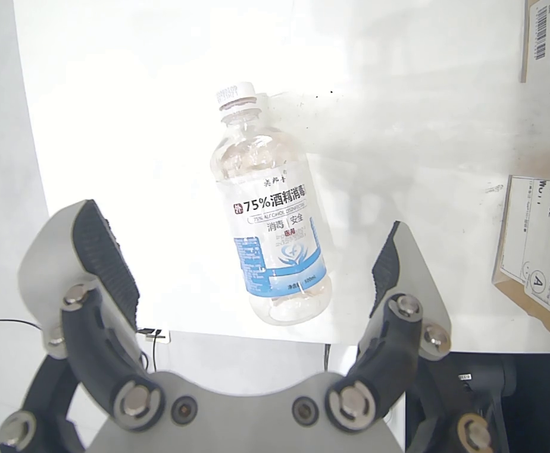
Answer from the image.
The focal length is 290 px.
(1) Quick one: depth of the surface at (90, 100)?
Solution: Approximately 248 millimeters.
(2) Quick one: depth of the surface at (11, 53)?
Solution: Approximately 835 millimeters.
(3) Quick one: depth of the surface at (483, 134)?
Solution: Approximately 221 millimeters.
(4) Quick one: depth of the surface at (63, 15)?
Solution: Approximately 228 millimeters.
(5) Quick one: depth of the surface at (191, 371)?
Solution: Approximately 1100 millimeters.
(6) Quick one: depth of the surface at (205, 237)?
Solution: Approximately 271 millimeters.
